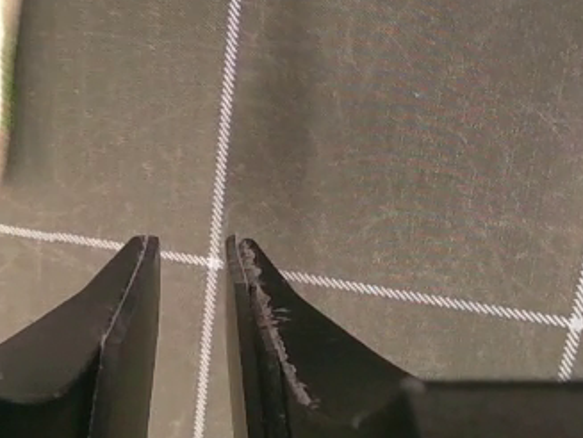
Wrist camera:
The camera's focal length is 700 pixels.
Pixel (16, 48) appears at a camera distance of 0.21 metres.
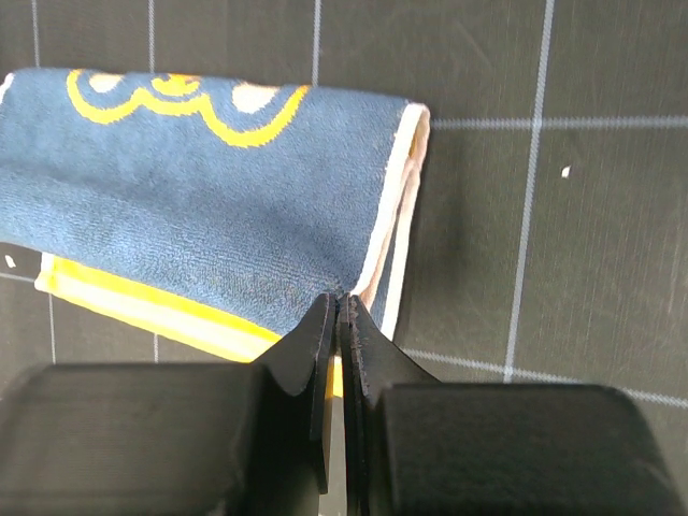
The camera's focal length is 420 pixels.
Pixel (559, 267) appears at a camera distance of 0.18 metres.
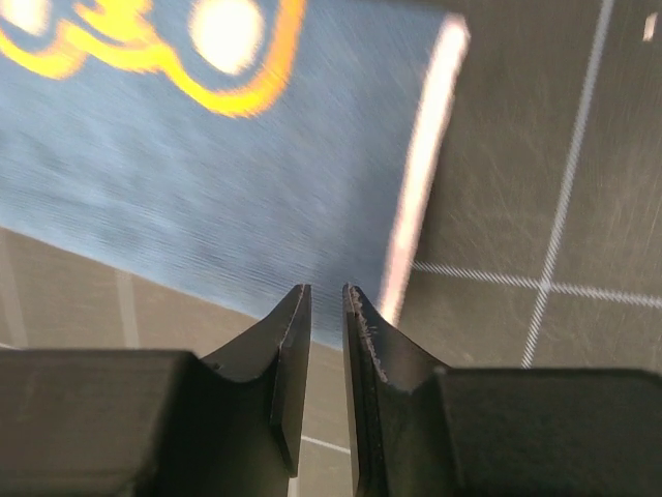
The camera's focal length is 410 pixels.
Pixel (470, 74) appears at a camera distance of 0.14 metres.
